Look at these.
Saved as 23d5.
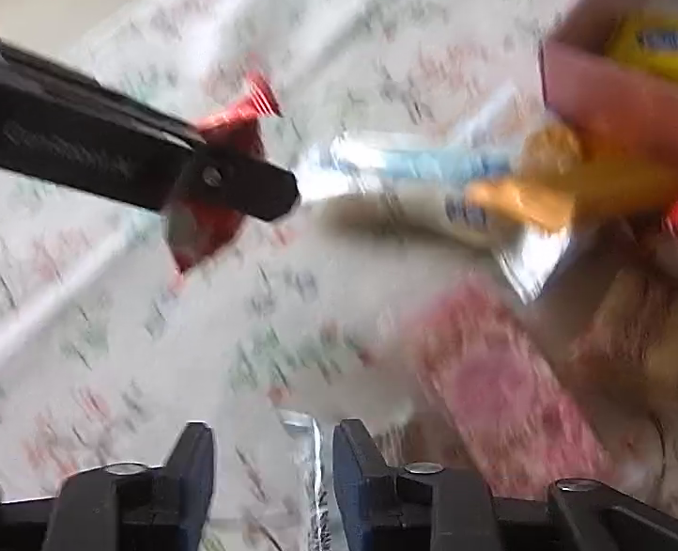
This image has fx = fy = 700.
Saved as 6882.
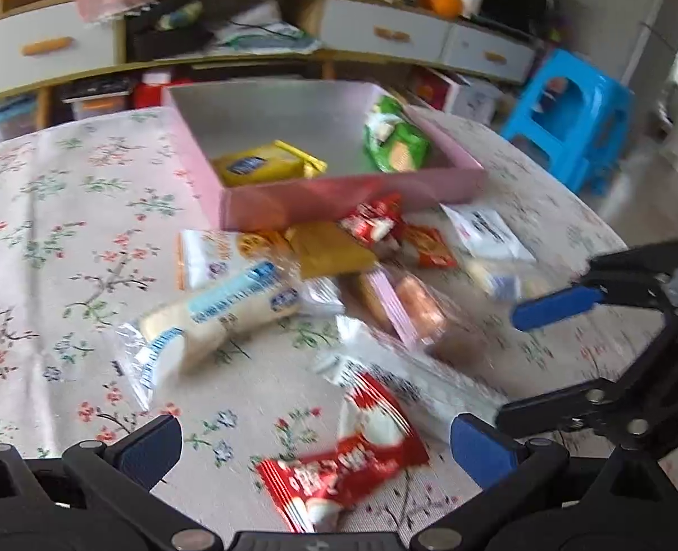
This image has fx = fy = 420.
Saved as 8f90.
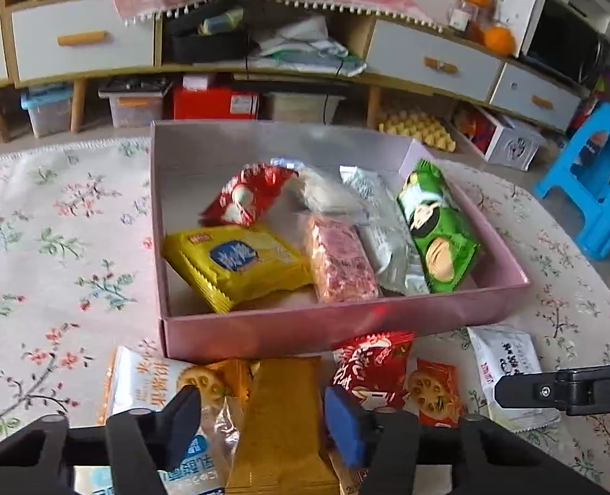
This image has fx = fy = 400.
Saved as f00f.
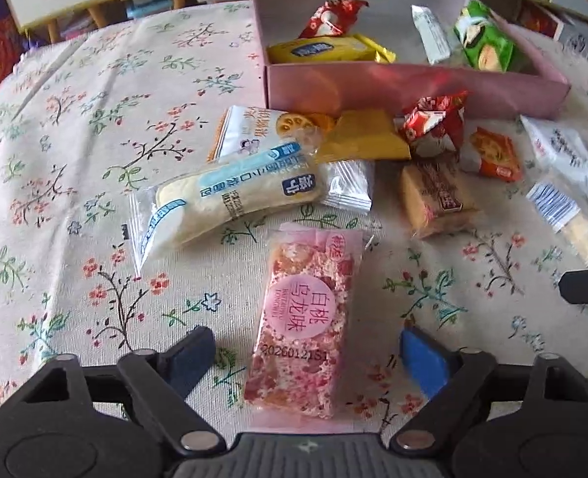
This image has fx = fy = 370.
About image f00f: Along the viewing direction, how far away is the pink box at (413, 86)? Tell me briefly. About 22.0 cm.
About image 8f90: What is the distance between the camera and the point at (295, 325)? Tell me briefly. Close to 19.6 cm.
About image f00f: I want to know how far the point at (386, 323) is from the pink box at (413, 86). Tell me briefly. Somewhere around 15.7 cm.
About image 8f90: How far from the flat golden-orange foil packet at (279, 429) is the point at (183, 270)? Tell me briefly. Best guess: 10.1 cm.
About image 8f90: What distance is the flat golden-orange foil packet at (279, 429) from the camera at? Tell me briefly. 14.8 cm, roughly.
